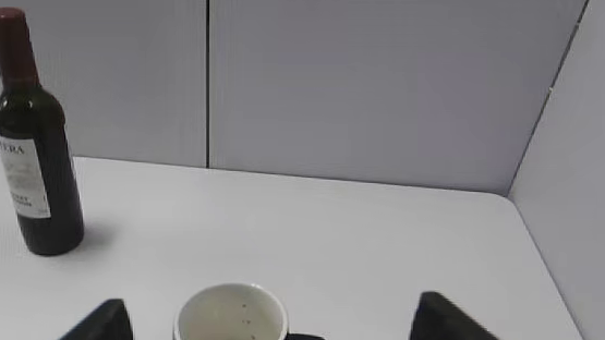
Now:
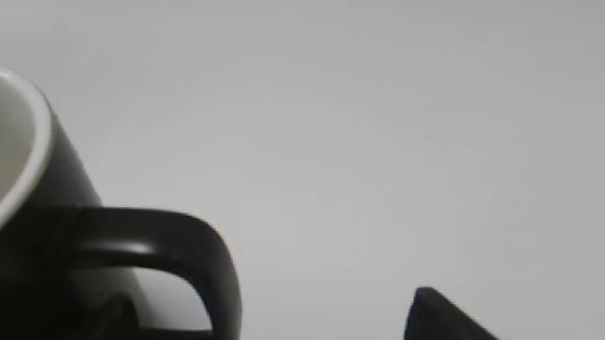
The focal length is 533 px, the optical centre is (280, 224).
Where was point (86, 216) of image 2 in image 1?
[293, 336]
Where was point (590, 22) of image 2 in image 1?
[469, 242]
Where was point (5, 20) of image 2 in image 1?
[177, 223]
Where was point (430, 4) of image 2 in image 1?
[391, 226]
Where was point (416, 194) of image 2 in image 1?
[383, 327]
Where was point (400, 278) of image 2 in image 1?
out of view
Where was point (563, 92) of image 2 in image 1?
[451, 281]
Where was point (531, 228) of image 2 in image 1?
out of view
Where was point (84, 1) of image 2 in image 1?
[214, 214]
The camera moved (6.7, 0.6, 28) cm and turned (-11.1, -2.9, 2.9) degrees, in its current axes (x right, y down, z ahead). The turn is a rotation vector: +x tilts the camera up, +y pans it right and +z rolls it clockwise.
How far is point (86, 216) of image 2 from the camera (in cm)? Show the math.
Match in image 1: (293, 336)
Lens distortion: small
Without the rotation = (293, 336) rotated by (11.1, 2.9, -2.9) degrees = (323, 230)
Disparity in x = 323 − 86 = 237 px
Pixels from centre = 323 − 280 = 43 px
Depth = (focal length × move right − pixels from centre × move ahead) / disparity = (533 × 6.7 − 43 × 28) / 237 = (3571.1 − 1204) / 237 = 2367.1 / 237 = 10.0 cm
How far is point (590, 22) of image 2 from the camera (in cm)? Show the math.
Match in image 1: (469, 242)
Lens distortion: small
Without the rotation = (469, 242) rotated by (11.1, 2.9, -2.9) degrees = (501, 127)
Disparity in y = 127 − 22 = 105 px
Pixels from centre = 127 − 224 = -97 px
Depth = (focal length × move down − pixels from centre × move ahead) / disparity = (533 × 0.6 − (-97) × 28) / 105 = (319.8 − (-2716)) / 105 = 3035.8 / 105 = 28.9 cm
